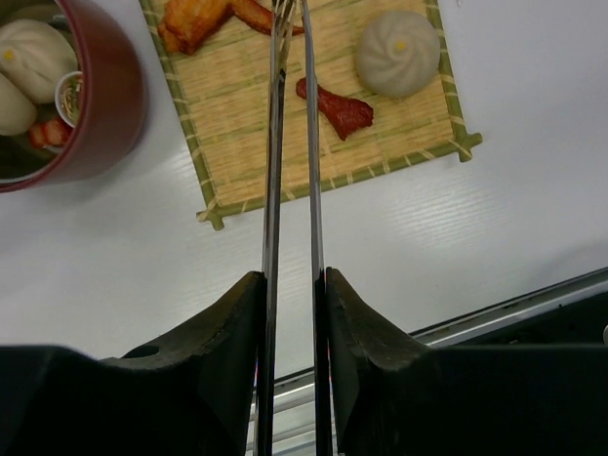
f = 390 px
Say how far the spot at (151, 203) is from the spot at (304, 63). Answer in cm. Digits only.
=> 17.3
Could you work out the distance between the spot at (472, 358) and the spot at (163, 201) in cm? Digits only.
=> 33.1
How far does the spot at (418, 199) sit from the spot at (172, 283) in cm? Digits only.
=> 22.8
